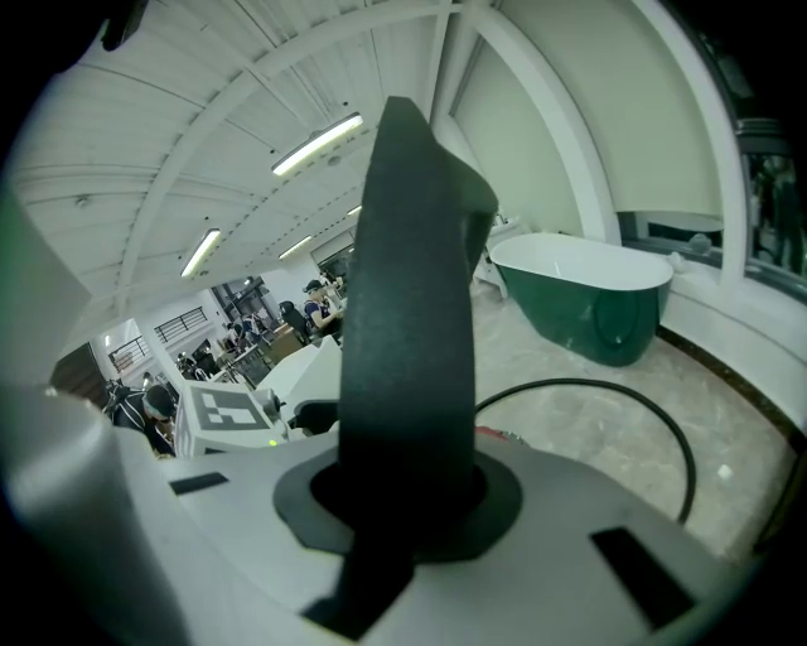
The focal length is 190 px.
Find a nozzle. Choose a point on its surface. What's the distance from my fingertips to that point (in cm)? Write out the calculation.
Where the fingertips would meet: at (393, 414), depth ~ 10.7 cm
Nozzle: at (410, 316), depth ~ 6.3 cm
Ahead = object depth - fingertip depth = 6.3 - 10.7 = -4.4 cm
Right of the fingertips ~ 0.9 cm
Down from the fingertips ~ -5.6 cm
Straight-line distance = sqrt(ahead**2 + right**2 + down**2) = sqrt((-4.4)**2 + 0.9**2 + (-5.6)**2) = 7.2 cm
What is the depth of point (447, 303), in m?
0.063
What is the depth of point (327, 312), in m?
2.365
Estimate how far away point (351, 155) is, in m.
2.205
